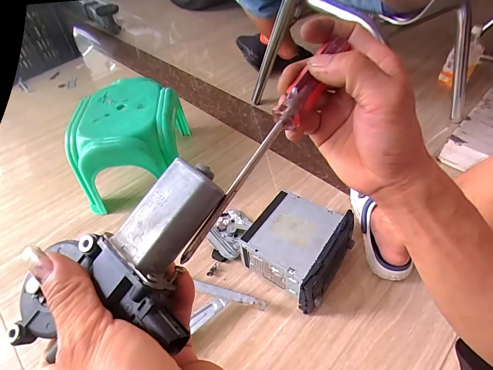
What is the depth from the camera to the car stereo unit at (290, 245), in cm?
64.6
